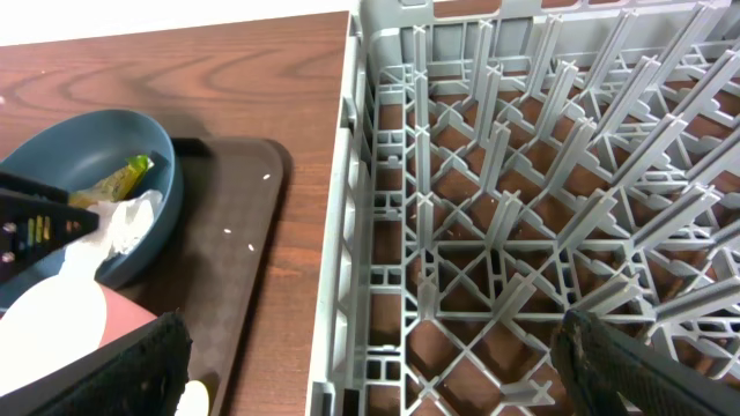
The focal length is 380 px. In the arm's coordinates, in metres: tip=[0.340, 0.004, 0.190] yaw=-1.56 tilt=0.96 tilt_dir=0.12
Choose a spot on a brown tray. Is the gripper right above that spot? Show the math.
Brown tray: pixel (197, 282)
Going straight down, the gripper lands at: (408, 393)
Gap right in the image ~ -0.179 m
Gap up in the image ~ 0.088 m
Image right, in the arm's axes = (cos(yaw), sin(yaw)) = (cos(-1.56), sin(-1.56)) = (0.011, -1.000)
Image up, in the arm's axes = (-sin(yaw), cos(yaw)) = (1.000, 0.011)
Move = gap right * image right + gap up * image up = -0.179 * (0.011, -1.000) + 0.088 * (1.000, 0.011) = (0.086, 0.180) m
New position = tip + move = (0.340, 0.004) + (0.086, 0.180) = (0.426, 0.184) m
Distance to move = sqrt(0.086**2 + 0.180**2) = 0.199 m
Lined up (within 0.02 m)? 0.199 >= 0.02, so no
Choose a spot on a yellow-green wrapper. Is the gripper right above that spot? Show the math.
Yellow-green wrapper: pixel (111, 190)
Going straight down, the gripper lands at: (408, 393)
Gap right in the image ~ -0.277 m
Gap up in the image ~ 0.176 m
Image right, in the arm's axes = (cos(yaw), sin(yaw)) = (cos(-1.56), sin(-1.56)) = (0.011, -1.000)
Image up, in the arm's axes = (-sin(yaw), cos(yaw)) = (1.000, 0.011)
Move = gap right * image right + gap up * image up = -0.277 * (0.011, -1.000) + 0.176 * (1.000, 0.011) = (0.173, 0.279) m
New position = tip + move = (0.340, 0.004) + (0.173, 0.279) = (0.513, 0.283) m
Distance to move = sqrt(0.173**2 + 0.279**2) = 0.328 m
Lined up (within 0.02 m)? 0.328 >= 0.02, so no
